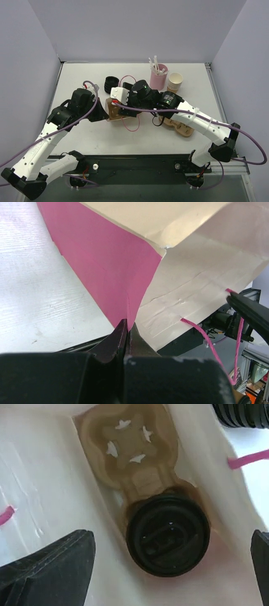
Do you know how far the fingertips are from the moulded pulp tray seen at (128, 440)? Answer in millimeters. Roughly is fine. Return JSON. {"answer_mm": 265}
